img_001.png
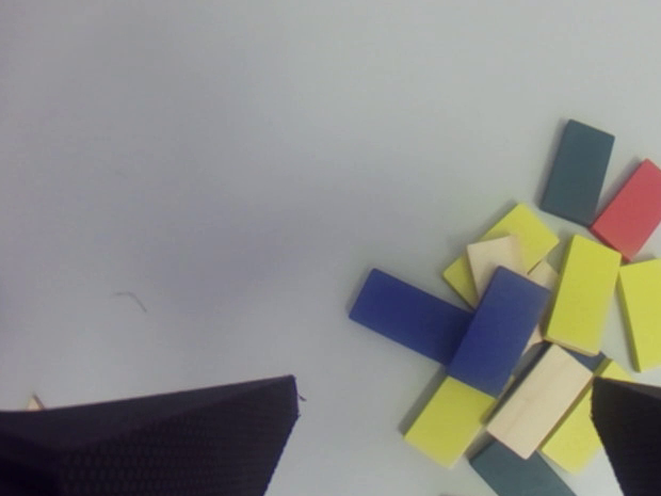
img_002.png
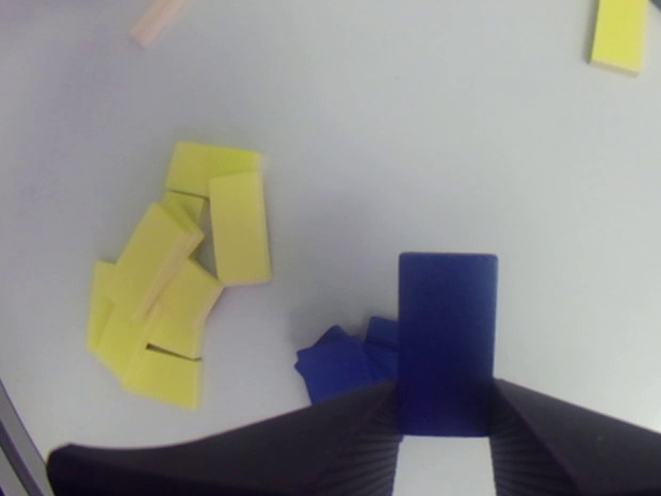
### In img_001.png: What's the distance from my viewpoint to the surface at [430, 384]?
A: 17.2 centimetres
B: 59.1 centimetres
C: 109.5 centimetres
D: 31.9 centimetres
A

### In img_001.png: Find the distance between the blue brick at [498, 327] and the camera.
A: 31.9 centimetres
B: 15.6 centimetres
B

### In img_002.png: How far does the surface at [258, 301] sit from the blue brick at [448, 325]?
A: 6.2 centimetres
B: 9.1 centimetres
B

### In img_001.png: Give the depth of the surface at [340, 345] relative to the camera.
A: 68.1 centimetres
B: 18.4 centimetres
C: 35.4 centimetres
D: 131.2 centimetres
B

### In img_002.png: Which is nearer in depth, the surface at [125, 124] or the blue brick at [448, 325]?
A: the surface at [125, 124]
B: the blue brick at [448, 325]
B

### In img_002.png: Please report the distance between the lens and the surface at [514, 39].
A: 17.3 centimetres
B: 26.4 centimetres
A

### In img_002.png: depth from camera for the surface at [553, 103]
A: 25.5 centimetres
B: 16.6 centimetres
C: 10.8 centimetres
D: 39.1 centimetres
B

